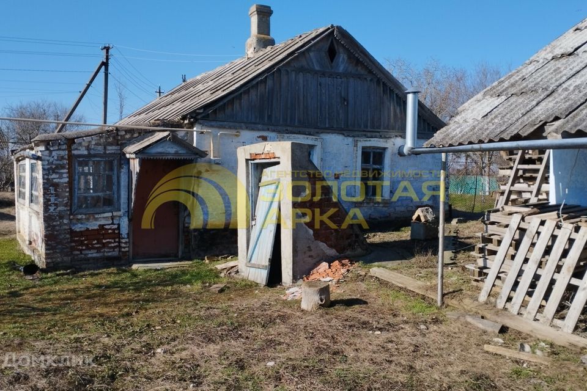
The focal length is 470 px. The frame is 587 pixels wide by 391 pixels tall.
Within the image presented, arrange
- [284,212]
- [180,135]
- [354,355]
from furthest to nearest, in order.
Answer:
1. [180,135]
2. [284,212]
3. [354,355]

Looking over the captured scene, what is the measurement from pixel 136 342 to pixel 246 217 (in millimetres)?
3561

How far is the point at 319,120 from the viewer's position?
11953 millimetres

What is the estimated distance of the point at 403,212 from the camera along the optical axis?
13.1 metres

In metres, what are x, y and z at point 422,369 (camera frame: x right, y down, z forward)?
(1.22, 1.65, 4.42)

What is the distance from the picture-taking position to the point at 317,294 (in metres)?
6.32

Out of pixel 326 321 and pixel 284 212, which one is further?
pixel 284 212

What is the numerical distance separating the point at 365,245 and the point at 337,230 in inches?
33.6

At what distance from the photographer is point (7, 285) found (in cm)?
822

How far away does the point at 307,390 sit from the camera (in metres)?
4.09

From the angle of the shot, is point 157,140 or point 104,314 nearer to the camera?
point 104,314

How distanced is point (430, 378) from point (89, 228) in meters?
7.47

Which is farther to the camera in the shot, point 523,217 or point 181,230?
point 181,230

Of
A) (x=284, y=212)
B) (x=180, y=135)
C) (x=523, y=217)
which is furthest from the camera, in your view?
(x=180, y=135)

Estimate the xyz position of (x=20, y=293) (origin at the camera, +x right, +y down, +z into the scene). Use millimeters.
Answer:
(-4512, 1622, 7723)

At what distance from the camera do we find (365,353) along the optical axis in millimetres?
4840

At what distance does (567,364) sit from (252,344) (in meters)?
3.12

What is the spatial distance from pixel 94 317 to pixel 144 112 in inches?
377

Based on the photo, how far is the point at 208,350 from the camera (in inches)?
197

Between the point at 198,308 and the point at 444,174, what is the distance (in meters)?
3.89

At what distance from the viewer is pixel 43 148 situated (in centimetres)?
879

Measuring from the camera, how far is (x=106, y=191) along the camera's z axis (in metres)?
9.53

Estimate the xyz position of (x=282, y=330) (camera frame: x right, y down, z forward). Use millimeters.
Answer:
(-128, 1622, 5598)
